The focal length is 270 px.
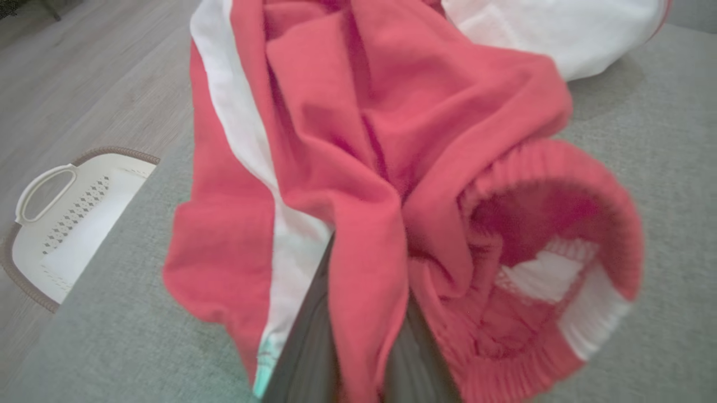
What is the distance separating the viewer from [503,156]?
0.248 feet

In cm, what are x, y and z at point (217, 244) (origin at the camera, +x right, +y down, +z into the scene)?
(-5.6, 1.2, 10.8)

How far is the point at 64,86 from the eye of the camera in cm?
81.6

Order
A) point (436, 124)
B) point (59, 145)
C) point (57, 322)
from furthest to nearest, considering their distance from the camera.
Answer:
point (59, 145) > point (57, 322) > point (436, 124)

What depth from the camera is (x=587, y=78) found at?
0.164 metres

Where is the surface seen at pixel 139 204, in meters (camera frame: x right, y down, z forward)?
(-0.131, -0.006, 0.159)

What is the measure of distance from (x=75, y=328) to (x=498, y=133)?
208 millimetres

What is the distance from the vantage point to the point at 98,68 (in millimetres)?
852

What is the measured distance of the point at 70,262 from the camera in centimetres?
42.9

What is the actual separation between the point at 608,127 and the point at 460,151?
129 millimetres

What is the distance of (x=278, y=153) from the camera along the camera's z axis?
100 millimetres

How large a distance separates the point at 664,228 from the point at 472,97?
0.372 feet

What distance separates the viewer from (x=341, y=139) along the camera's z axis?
93 millimetres

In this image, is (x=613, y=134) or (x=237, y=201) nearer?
(x=237, y=201)

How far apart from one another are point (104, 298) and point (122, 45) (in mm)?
1214

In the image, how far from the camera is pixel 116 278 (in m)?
0.138

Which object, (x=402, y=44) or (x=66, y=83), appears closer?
(x=402, y=44)

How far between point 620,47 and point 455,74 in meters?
0.111

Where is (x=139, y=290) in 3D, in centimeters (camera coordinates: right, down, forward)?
(-10.9, 3.8, 13.2)

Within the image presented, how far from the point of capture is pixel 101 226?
47.8cm

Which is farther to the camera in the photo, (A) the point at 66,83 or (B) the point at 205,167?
(A) the point at 66,83

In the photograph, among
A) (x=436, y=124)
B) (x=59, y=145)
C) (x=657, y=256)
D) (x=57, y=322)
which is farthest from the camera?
(x=59, y=145)

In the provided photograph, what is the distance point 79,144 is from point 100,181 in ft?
1.241
